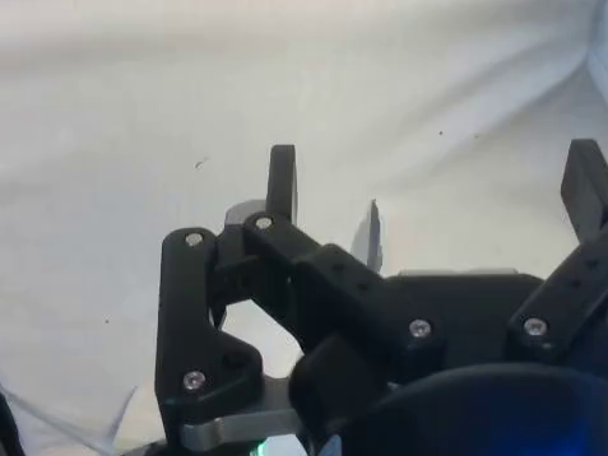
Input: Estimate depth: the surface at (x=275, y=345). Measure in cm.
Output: I'd estimate 77.5 cm.
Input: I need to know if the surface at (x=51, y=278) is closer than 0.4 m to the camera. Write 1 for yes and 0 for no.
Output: 0
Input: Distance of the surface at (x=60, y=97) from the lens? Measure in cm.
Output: Roughly 59.7 cm.
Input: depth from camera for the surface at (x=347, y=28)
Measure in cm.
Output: Around 56.8 cm.
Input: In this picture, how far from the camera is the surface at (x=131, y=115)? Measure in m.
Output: I'd estimate 0.609 m.
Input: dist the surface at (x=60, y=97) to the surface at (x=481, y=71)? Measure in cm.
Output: My estimate is 31.7 cm.
